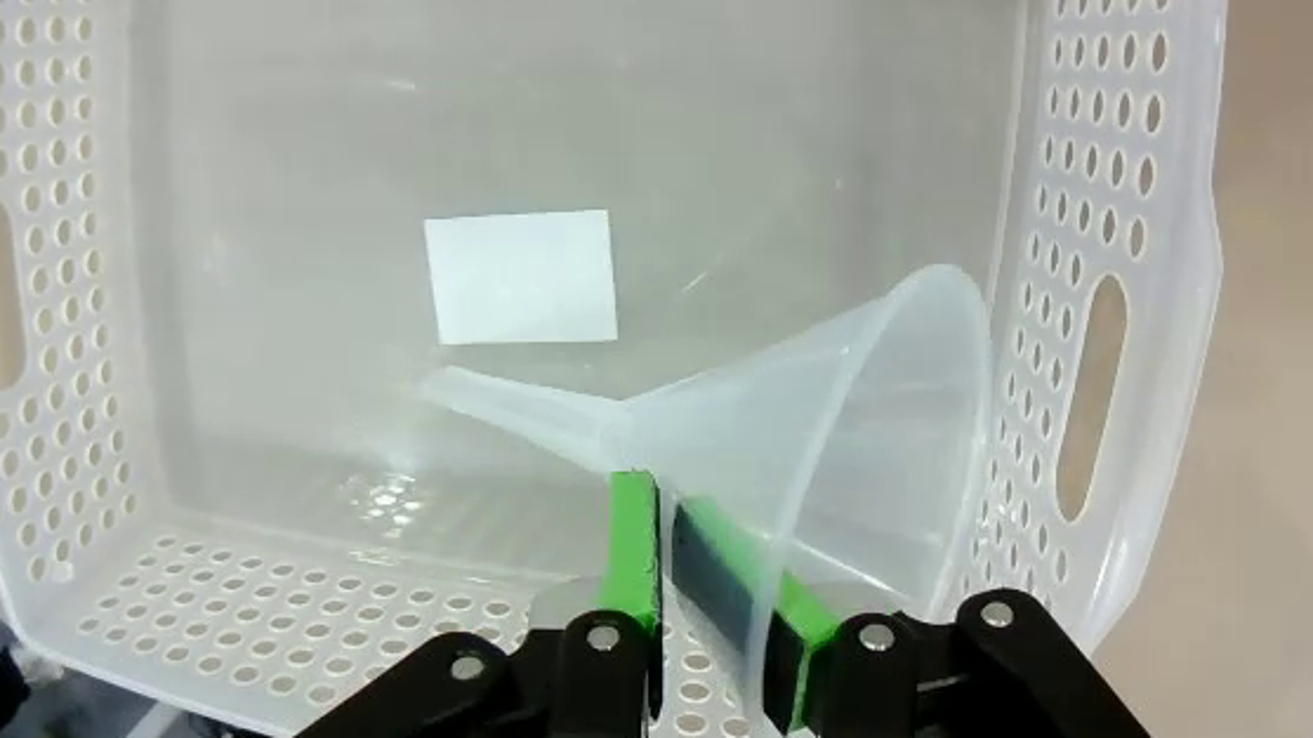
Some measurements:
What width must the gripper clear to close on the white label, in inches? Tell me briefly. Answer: 1.3 inches wide.
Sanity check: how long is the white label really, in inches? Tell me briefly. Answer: 2.0 inches end to end.
